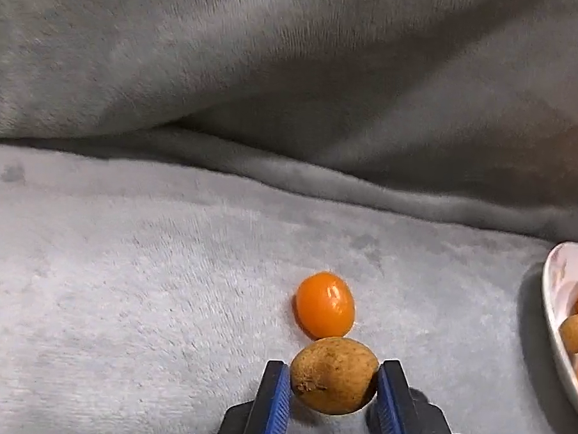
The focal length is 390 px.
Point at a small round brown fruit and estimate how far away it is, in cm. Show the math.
Pixel: (335, 370)
Edges: (334, 337), (334, 414)
Size in pixels = 414 - 337 = 77 px
Actual size ≈ 2.6 cm
Depth = focal length · actual size / size in pixels = 390 · 2.6 / 77 = 13.2 cm
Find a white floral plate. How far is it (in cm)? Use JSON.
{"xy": [570, 263], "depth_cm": 25.5}
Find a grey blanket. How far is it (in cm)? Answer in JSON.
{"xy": [378, 29], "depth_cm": 14.6}
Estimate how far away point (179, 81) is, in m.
0.14
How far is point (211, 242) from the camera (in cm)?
17.0
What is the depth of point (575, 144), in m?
0.21
